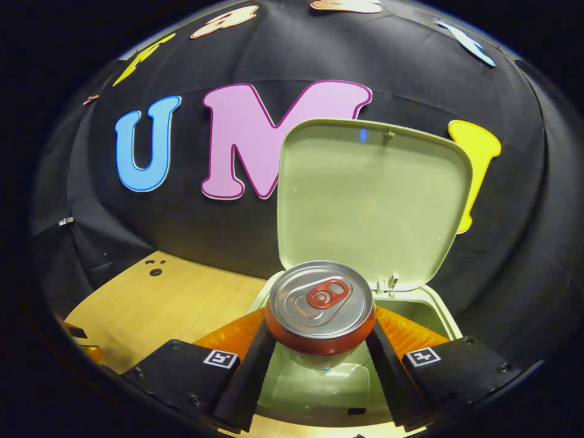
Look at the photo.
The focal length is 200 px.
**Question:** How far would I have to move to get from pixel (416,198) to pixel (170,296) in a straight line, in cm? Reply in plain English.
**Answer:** The real-world distance between pixel (416,198) and pixel (170,296) is approximately 68.7 centimetres.

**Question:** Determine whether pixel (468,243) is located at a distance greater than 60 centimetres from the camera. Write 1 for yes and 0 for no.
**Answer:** 0

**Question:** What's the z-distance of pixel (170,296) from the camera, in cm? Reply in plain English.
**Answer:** From the lens, pixel (170,296) is about 49.4 centimetres away.

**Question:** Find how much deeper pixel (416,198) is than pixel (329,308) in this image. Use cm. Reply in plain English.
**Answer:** Pixel (416,198) is more remote from the camera than pixel (329,308) by 6.5 centimetres.

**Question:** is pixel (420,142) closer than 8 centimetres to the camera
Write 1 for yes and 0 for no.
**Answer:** 0

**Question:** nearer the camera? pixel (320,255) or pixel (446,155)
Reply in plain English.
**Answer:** Out of pixel (320,255) and pixel (446,155), closest to the camera is pixel (446,155).

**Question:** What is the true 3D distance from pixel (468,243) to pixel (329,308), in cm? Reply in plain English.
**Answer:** distance from pixel (468,243) to pixel (329,308) is roughly 49.7 centimetres

